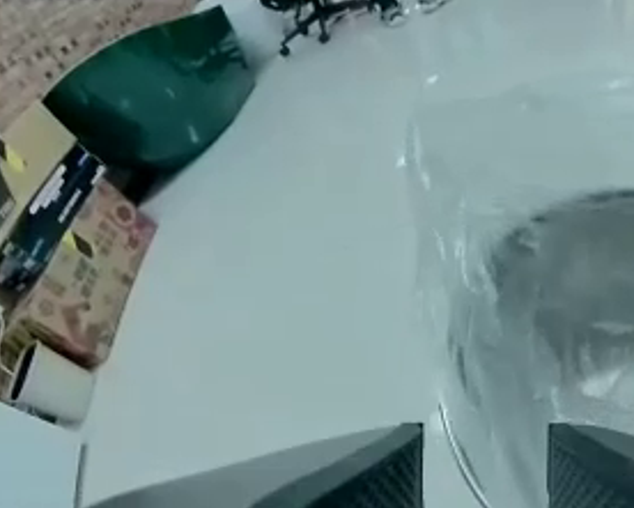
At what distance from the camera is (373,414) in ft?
1.697

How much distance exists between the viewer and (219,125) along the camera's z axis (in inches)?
71.67

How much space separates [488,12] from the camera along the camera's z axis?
1247mm

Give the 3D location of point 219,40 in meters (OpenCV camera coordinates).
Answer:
(-0.613, -1.142, 1.893)

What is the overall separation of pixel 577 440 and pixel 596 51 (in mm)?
1165

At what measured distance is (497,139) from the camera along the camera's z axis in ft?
2.329

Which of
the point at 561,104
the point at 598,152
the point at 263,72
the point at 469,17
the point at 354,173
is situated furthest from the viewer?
the point at 263,72

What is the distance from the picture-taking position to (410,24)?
156.2 cm

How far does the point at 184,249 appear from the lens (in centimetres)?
125.9

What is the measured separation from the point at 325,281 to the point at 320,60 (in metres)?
1.511

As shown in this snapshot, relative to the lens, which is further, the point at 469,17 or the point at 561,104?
the point at 469,17

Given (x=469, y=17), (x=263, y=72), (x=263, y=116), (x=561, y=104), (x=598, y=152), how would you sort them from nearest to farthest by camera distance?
1. (x=598, y=152)
2. (x=561, y=104)
3. (x=469, y=17)
4. (x=263, y=116)
5. (x=263, y=72)

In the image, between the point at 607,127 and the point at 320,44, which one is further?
the point at 320,44

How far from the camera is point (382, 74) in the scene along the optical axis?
128.1 centimetres

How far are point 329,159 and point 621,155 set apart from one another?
2.588 feet

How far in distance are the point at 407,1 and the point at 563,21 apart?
1233 millimetres

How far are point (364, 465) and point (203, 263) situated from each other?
3.573 feet

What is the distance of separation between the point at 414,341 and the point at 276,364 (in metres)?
0.290

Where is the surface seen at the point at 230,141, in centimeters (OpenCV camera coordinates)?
(-41.5, -50.9, 169.2)

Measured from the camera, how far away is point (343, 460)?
92 mm

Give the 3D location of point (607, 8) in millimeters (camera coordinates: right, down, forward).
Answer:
(972, -991, 834)

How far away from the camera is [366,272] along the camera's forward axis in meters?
0.699

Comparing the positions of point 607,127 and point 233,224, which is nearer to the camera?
point 607,127
